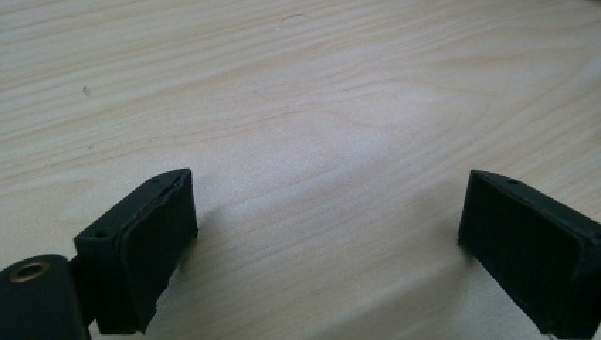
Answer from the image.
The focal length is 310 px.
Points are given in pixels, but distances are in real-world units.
- Measure the spot at pixel x=153, y=95 to the spot at pixel x=328, y=51, straight line.
- ~77 mm.
- From the camera's viewpoint, is the spot at pixel x=411, y=285 closer in than the spot at pixel x=125, y=38? Yes or no?
- Yes.
- Looking at this photo, what's the depth of the spot at pixel x=247, y=53?
- ~137 mm.
- How far does the camera sit from the spot at pixel x=153, y=95?
- ~127 mm.
- What's the camera depth reading for the spot at pixel x=328, y=51?
- ~137 mm.
